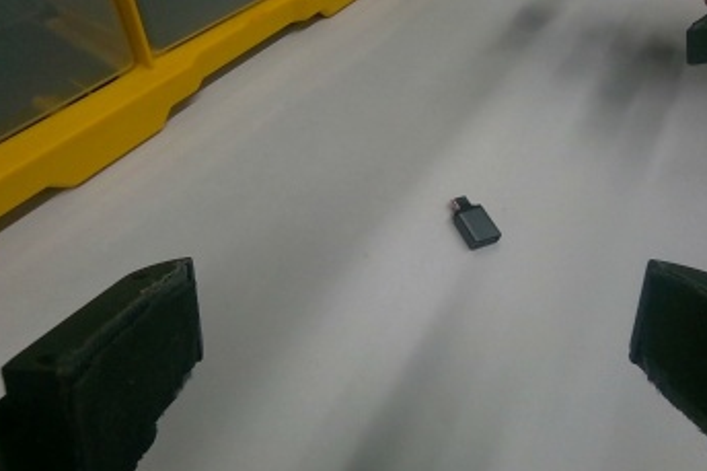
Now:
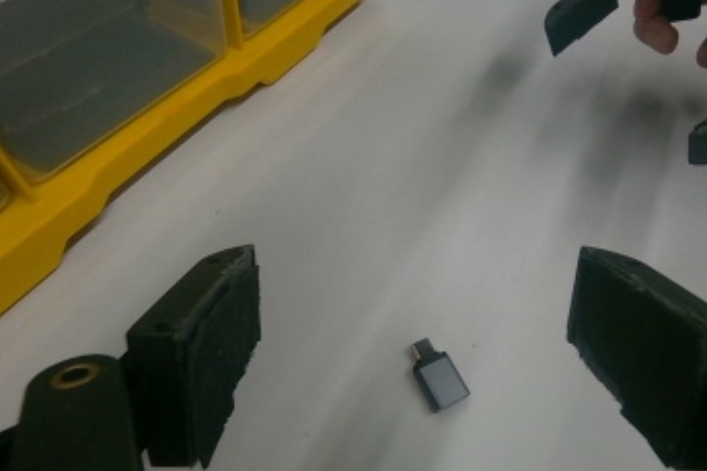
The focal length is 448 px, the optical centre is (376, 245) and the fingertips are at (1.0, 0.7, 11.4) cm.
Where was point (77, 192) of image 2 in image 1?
[182, 66]
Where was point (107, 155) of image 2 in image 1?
[207, 43]
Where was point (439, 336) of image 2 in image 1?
[475, 195]
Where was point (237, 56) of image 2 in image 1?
out of view
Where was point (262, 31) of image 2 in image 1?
out of view
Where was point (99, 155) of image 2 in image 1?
[201, 42]
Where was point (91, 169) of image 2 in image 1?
[195, 50]
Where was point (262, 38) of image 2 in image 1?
out of view
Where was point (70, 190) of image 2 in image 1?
[178, 64]
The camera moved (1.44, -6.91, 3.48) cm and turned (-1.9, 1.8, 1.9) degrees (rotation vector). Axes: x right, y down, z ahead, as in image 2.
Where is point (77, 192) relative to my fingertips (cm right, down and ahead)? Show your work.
Match in image 1: (182, 66)
Lens distortion: small
Without the rotation = (182, 66) rotated by (1.9, -1.8, -1.9) degrees = (156, 53)
Disparity in y = 53 - 192 = -139 px
Pixels from centre = 53 - 245 = -192 px
Depth = (focal length * move down - pixels from centre * move ahead) / disparity = (448 * (-6.91) - (-192) * 3.48) / (-139) = (-3095.68 - (-668.16)) / (-139) = -2427.52 / (-139) = 17.5 cm
Right of the camera = (x - centre x) * depth / focal length = (77 - 376) * 17.5 / 448 = -11.7 cm
Down from the camera = (y - centre y) * depth / focal length = (192 - 245) * 17.5 / 448 = -2.1 cm
Offset = (right, down, depth) - fingertips = (-11.7, -2.1, 17.5) - (1.0, 0.7, 11.4) = (-12.7, -2.8, 6.1) cm
Would the fingertips close on that exact spot? no
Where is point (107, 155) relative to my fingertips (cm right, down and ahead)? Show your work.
Match in image 1: (207, 43)
Lens distortion: small
Without the rotation = (207, 43) rotated by (1.9, -1.8, -1.9) degrees = (181, 28)
Disparity in y = 28 - 155 = -127 px
Pixels from centre = 28 - 245 = -217 px
Depth = (focal length * move down - pixels from centre * move ahead) / disparity = (448 * (-6.91) - (-217) * 3.48) / (-127) = (-3095.68 - (-755.16)) / (-127) = -2340.52 / (-127) = 18.4 cm
Right of the camera = (x - centre x) * depth / focal length = (107 - 376) * 18.4 / 448 = -11.0 cm
Down from the camera = (y - centre y) * depth / focal length = (155 - 245) * 18.4 / 448 = -3.7 cm
Offset = (right, down, depth) - fingertips = (-11.0, -3.7, 18.4) - (1.0, 0.7, 11.4) = (-12.0, -4.4, 7.0) cm
Would the fingertips close on that exact spot? no
